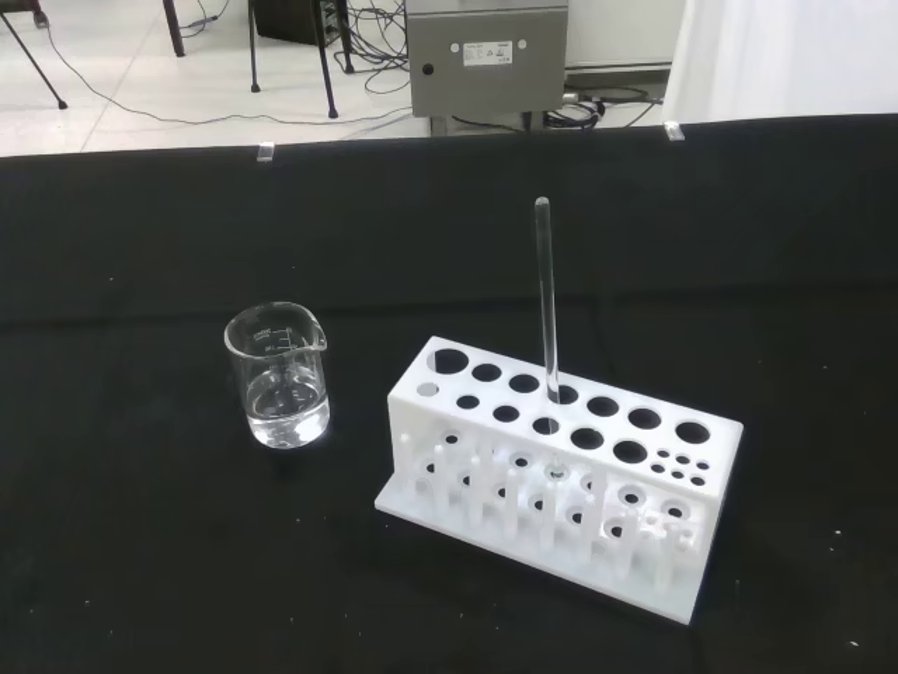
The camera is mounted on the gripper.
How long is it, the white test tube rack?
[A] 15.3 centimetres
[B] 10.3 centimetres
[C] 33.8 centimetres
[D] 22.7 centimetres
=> [D] 22.7 centimetres
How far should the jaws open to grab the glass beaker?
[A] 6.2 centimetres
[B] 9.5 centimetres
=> [A] 6.2 centimetres
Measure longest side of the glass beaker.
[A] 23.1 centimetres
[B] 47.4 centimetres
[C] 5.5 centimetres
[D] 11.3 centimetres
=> [D] 11.3 centimetres
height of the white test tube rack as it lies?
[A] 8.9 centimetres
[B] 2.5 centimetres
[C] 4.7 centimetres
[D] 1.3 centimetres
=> [A] 8.9 centimetres
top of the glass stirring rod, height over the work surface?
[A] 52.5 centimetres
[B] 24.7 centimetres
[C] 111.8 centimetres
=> [B] 24.7 centimetres
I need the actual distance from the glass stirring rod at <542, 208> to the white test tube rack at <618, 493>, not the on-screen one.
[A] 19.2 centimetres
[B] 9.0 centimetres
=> [A] 19.2 centimetres
